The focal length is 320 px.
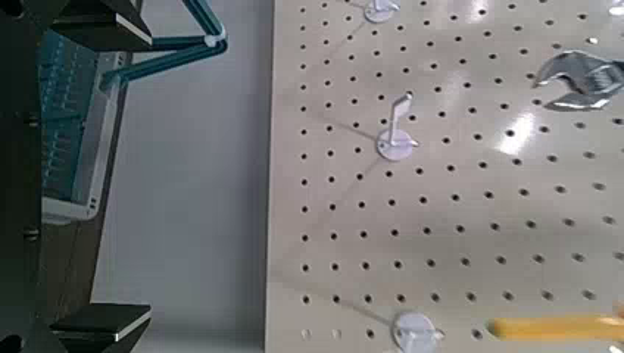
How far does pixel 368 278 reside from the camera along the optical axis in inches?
11.47

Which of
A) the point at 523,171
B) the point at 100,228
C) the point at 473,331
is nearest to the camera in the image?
the point at 473,331

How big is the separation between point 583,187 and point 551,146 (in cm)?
4.4

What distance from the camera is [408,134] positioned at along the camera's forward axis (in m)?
0.323

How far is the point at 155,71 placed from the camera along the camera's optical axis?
28.4 cm

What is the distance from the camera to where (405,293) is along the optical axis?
281mm

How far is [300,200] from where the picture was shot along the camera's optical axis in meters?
0.330

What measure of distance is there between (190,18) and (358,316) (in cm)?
49.9

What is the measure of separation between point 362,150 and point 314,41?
0.158 metres

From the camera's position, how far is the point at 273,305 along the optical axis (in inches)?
11.98

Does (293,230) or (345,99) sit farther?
(345,99)

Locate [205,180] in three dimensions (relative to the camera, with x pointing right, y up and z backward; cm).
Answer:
(-13.9, -0.2, -40.8)

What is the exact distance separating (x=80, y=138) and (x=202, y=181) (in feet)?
0.503

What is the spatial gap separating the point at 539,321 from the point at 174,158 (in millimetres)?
419

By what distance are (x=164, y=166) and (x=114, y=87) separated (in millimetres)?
163

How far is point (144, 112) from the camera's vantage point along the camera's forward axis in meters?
0.468

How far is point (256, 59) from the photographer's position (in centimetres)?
44.4

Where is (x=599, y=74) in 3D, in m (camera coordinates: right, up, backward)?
(0.189, 0.069, -0.209)

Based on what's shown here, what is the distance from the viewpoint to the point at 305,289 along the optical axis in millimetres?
302

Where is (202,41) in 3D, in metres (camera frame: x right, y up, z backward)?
(-0.095, 0.118, -0.271)

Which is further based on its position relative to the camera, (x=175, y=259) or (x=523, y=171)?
(x=175, y=259)

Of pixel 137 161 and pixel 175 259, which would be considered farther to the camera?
pixel 137 161

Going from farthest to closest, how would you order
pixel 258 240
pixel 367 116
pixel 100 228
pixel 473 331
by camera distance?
pixel 100 228, pixel 258 240, pixel 367 116, pixel 473 331
